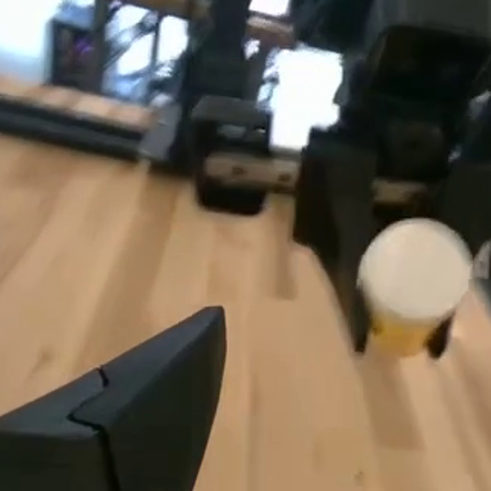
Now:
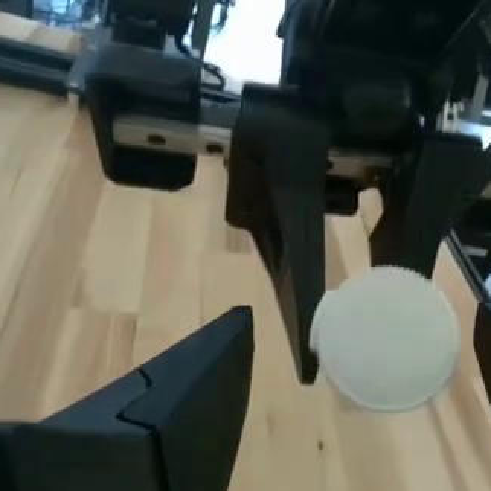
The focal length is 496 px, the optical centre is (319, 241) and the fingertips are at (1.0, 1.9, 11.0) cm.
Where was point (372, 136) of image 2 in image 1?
[412, 167]
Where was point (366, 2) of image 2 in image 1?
[404, 57]
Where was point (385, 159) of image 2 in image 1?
[423, 186]
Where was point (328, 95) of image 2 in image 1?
[375, 134]
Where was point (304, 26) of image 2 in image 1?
[356, 82]
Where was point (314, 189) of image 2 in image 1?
[366, 202]
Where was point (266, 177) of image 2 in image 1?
[328, 191]
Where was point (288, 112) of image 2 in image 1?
[345, 143]
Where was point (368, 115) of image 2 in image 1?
[408, 145]
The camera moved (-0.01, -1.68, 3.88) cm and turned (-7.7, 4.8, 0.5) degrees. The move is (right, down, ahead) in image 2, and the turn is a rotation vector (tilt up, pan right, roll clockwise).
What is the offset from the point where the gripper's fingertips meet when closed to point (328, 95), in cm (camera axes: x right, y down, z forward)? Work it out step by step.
In image 1: (375, 134)
Lens distortion: too large to triangulate
Estimated depth ≈ 16.7 cm
Right of the camera = (x - centre x) * depth / focal length = (328 - 319) * 16.7 / 496 = 0.3 cm
Down from the camera = (y - centre y) * depth / focal length = (95 - 241) * 16.7 / 496 = -4.9 cm
Offset = (right, down, depth) - fingertips = (0.3, -4.9, 16.7) - (1.0, 1.9, 11.0) = (-0.7, -6.8, 5.7) cm
Between the fingers? no
